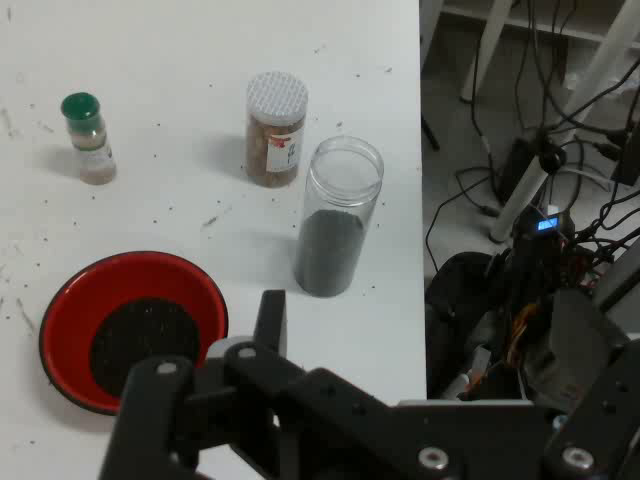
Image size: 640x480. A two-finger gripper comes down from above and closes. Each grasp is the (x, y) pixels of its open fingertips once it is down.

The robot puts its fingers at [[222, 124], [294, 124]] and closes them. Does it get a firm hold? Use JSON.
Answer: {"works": false, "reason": "finger_hits_object"}

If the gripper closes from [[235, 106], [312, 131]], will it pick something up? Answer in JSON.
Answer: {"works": true}

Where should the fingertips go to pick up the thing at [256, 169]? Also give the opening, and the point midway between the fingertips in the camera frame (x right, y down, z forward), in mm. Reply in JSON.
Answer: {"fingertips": [[236, 110], [314, 117]], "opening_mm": 83, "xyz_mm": [-48, -134, 648]}

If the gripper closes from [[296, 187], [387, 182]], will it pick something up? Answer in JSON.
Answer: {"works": true}

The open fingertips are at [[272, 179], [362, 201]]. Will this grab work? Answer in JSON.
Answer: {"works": false, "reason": "finger_hits_object"}

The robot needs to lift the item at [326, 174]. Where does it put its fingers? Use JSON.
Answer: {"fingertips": [[296, 174], [390, 195]]}

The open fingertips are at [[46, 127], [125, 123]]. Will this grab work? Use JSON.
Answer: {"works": true}

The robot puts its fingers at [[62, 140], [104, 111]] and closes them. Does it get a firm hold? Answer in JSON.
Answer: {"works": true}

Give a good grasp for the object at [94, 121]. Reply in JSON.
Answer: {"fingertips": [[56, 133], [115, 121]]}

